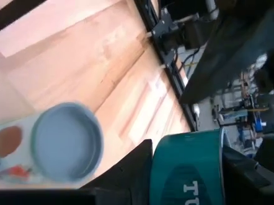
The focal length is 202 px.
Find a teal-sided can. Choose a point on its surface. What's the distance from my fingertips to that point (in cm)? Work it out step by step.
Where the fingertips would meet: at (182, 146), depth: about 10.9 cm
Teal-sided can: at (186, 179), depth: about 8.1 cm
Ahead = object depth - fingertip depth = 8.1 - 10.9 = -2.8 cm
Right of the fingertips: about -0.1 cm
Down from the fingertips: about 0.9 cm
Straight-line distance = sqrt(ahead^2 + right^2 + down^2) = sqrt((-2.8)^2 + (-0.1)^2 + 0.9^2) = 2.9 cm
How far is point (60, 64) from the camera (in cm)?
30.8
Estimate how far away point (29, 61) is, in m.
0.265
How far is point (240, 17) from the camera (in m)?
0.118
